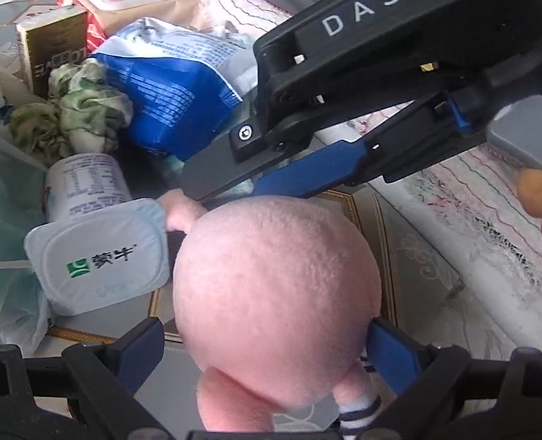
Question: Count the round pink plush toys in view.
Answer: Just one

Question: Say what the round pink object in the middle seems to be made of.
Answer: It seems to be made of soft, fuzzy plush fabric.

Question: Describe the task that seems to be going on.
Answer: A gripper seems to be picking up or placing a pink plush toy among some cluttered items.

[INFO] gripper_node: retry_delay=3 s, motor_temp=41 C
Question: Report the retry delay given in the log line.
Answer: The retry delay is 3 s.

Question: Is the gold box at column 56, row 46 less than 17 inches out from the lens?
Answer: Yes.

